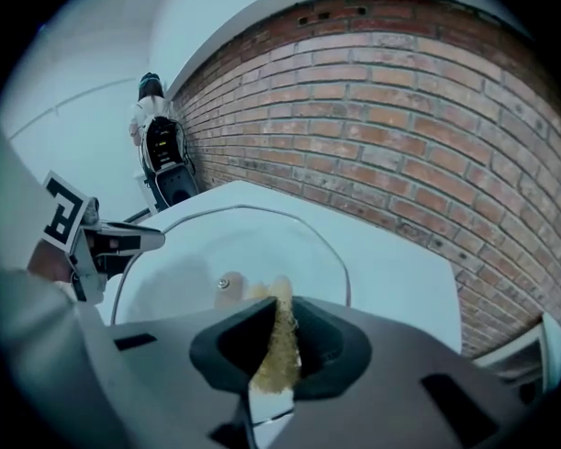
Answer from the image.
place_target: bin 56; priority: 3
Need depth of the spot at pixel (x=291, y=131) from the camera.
45 cm

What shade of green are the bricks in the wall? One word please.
Reddish

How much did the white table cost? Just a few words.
Can't tell from a photo

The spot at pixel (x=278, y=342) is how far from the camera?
9 cm

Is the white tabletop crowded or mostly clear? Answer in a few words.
Mostly clear

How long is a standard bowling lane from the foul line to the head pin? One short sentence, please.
It is 60 feet, or about 18.3 metres, long.

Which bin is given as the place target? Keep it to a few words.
Bin 56

